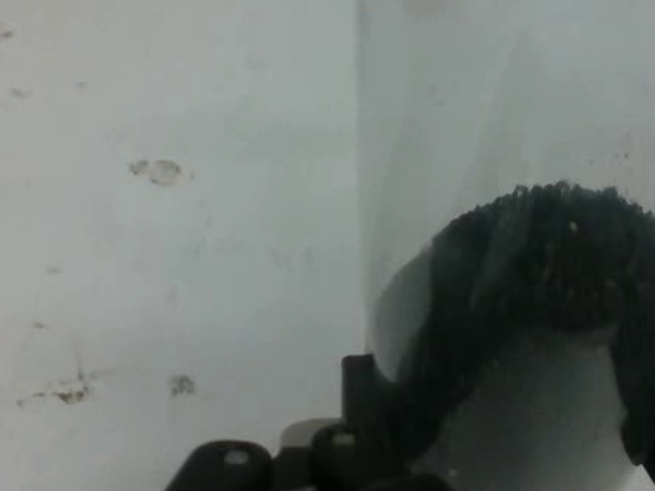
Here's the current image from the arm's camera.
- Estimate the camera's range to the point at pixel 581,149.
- Around 31.9 centimetres.
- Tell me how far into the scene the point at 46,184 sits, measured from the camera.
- Around 35.4 centimetres.
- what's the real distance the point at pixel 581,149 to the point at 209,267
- Around 13.8 centimetres.
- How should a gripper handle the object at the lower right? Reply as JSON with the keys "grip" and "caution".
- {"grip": "Close slowly and gently on the object's outer edge", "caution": "Its material is unclear, so use light force and check that it is held before lifting"}
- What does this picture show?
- A pale surface with brown marks on the left, and a dark, rough-textured, arch-shaped object at the lower right beside black gripper parts.
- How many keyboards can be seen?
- There are no keyboards in view.
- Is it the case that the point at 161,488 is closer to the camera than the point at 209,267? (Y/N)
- Y.
